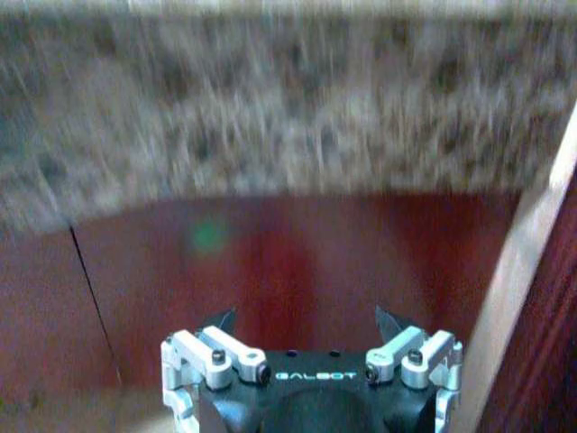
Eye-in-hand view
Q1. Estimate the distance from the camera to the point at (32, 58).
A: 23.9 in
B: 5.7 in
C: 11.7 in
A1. C

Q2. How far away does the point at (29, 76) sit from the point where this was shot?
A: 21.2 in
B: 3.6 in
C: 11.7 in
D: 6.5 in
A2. C

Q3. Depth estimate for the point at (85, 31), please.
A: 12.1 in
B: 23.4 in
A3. A

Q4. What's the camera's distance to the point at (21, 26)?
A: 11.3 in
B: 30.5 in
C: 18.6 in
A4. A

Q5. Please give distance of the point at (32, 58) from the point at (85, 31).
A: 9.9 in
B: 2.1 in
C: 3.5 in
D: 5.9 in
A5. B

